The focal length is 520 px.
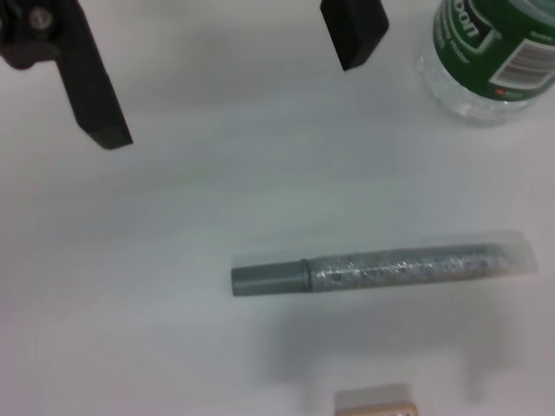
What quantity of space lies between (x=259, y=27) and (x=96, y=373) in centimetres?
17.1

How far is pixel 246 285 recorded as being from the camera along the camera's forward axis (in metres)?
0.214

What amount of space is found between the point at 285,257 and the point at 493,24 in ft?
0.391

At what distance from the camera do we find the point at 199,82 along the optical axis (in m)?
0.245

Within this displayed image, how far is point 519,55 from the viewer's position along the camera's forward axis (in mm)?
187

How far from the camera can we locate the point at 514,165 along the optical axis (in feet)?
0.793

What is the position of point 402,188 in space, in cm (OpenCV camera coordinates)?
(5.4, -0.9, 23.7)

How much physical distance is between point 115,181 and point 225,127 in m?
0.054

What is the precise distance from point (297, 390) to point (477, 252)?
0.095 metres

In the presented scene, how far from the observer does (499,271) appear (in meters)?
0.229

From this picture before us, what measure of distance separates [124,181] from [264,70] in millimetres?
83

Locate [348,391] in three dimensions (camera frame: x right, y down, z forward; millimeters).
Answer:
(26, 74, 215)

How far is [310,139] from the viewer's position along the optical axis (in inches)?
9.48

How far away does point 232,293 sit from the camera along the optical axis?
216mm

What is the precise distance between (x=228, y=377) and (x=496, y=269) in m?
0.123

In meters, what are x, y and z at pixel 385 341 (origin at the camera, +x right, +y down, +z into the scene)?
(0.043, 0.055, 0.220)

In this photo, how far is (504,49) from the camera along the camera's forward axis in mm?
188

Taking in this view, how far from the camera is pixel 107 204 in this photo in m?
0.230
